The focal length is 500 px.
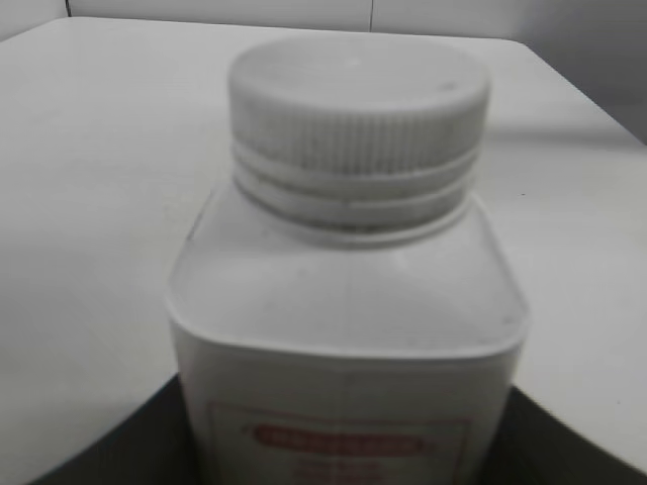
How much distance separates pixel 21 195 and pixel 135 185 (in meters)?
0.058

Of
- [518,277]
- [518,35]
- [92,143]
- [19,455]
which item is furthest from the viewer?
[518,35]

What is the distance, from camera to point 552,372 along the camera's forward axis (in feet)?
0.611

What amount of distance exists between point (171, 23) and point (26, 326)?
0.527 m

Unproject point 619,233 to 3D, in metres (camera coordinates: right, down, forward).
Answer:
(0.158, 0.004, 0.268)

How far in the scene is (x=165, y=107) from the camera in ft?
1.288

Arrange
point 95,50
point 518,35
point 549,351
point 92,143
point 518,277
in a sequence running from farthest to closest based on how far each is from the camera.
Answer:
point 518,35 > point 95,50 > point 92,143 > point 518,277 > point 549,351

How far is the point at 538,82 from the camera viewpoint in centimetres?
48.9

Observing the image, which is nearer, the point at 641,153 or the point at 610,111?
the point at 641,153

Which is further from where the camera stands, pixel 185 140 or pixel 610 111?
pixel 610 111

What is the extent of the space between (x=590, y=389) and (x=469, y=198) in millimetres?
134

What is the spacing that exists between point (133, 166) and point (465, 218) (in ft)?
0.658

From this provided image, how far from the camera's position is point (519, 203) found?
0.291 meters

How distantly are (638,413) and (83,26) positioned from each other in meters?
0.645

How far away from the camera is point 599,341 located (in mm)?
201

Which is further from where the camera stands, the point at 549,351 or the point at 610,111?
the point at 610,111

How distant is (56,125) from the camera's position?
35.4 centimetres

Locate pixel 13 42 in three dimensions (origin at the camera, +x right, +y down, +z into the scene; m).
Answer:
(-0.324, -0.192, 0.524)

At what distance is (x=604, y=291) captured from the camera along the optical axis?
227mm

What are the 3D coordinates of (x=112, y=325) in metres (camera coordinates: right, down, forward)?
(-0.082, 0.039, 0.195)

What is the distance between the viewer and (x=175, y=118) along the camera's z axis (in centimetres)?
37.4

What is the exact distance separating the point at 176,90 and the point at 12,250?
233mm

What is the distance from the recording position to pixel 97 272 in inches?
8.71
